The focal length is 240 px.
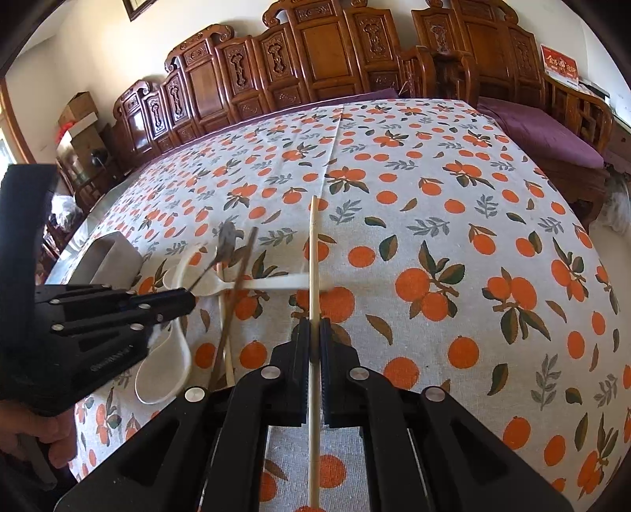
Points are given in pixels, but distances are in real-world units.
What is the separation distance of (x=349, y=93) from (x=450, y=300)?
45.45 inches

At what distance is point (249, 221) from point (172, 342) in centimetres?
14.8

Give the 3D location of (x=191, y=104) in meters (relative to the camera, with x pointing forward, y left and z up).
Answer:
(1.085, 0.737, 0.974)

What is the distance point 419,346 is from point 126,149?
2246 mm

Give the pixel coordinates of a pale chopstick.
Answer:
(313, 252)

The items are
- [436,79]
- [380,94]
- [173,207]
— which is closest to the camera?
[173,207]

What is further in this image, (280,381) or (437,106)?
(437,106)

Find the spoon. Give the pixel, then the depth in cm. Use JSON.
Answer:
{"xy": [226, 240], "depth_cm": 23.7}

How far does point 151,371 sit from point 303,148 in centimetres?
35.0

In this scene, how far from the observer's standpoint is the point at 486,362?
0.11m

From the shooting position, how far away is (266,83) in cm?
96.4

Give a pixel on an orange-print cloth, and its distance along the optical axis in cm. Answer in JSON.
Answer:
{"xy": [433, 197], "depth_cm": 20.8}

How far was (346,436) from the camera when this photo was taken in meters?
0.11

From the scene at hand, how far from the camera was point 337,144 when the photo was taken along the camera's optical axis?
32.6cm

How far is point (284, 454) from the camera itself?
0.355 feet

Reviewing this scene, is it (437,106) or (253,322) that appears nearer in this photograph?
(253,322)

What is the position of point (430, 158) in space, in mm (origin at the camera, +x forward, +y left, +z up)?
(252, -142, 132)

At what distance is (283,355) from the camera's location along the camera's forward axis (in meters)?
0.09

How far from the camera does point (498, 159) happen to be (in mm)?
226

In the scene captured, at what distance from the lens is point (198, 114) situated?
1124mm
